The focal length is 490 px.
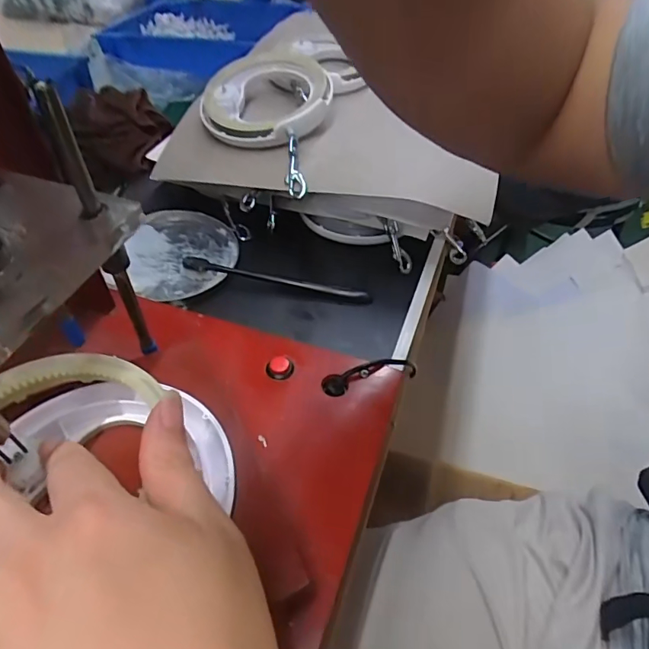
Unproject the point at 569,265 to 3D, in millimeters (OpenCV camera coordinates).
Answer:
(460, -111, 912)

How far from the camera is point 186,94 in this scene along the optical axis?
0.71 meters

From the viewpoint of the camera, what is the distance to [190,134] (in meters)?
0.49

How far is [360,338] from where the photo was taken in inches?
16.22

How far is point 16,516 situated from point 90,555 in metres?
0.04

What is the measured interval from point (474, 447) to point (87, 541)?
2.988 feet

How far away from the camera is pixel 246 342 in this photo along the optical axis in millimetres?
346

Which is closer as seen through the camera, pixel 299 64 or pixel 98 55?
pixel 299 64

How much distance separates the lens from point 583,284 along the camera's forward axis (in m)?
0.90

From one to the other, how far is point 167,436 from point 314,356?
153mm

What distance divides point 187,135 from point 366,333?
0.906 feet

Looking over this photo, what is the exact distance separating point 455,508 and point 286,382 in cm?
24.8

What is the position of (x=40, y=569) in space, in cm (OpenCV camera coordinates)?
(-8.9, 7.7, 15.3)

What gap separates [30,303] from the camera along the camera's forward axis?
211mm

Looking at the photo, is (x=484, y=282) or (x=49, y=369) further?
(x=484, y=282)

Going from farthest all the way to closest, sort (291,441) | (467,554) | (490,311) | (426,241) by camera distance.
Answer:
(490,311) → (426,241) → (467,554) → (291,441)

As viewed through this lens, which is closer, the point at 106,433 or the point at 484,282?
the point at 106,433

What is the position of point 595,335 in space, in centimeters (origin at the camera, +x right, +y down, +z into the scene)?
(49.3, 2.0, 88.5)

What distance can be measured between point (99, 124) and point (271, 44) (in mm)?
212

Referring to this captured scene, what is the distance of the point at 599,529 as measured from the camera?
1.398 ft

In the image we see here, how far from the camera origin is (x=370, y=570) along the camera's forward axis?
393 millimetres

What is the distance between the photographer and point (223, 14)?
818 millimetres

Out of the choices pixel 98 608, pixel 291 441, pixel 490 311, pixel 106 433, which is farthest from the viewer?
pixel 490 311
